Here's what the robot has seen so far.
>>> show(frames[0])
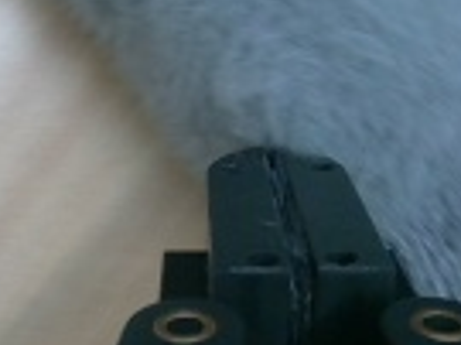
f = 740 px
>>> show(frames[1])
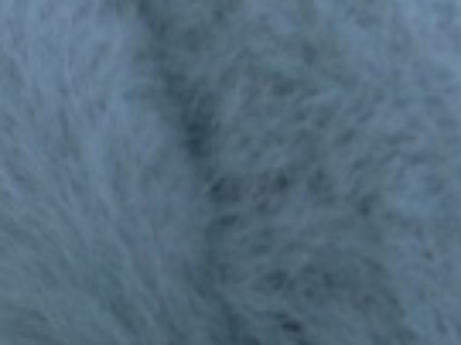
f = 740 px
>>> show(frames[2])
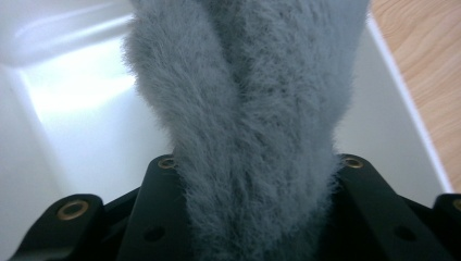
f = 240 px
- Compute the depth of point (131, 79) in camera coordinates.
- approx. 18.1 centimeters
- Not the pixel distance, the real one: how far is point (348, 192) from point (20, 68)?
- approx. 21.1 centimeters
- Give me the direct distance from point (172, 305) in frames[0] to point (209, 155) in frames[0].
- approx. 3.8 centimeters
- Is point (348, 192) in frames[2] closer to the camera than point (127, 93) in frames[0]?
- yes
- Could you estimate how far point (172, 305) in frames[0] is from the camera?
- approx. 8.1 centimeters
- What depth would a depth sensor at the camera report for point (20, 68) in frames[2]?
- approx. 16.2 centimeters
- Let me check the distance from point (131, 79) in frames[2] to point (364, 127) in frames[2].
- approx. 21.9 centimeters
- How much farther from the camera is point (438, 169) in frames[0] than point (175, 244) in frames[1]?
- 6.2 centimeters
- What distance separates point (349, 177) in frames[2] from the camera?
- approx. 7.1 centimeters
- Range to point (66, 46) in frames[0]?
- approx. 12.9 centimeters
